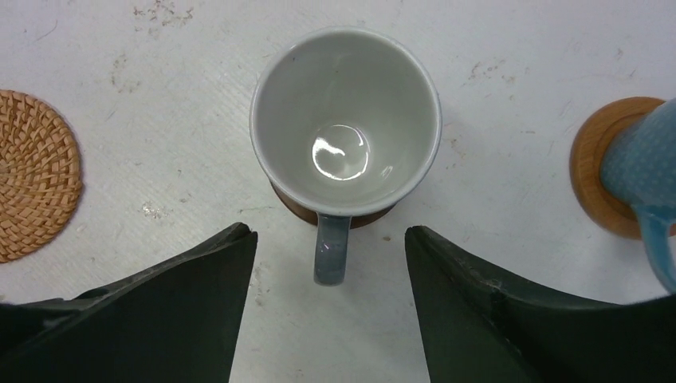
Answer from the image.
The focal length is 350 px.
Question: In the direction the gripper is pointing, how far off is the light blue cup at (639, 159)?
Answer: Roughly 1.8 inches

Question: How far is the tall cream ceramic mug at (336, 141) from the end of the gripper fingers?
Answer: Roughly 3.0 inches

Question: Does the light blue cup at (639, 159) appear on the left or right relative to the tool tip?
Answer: Right

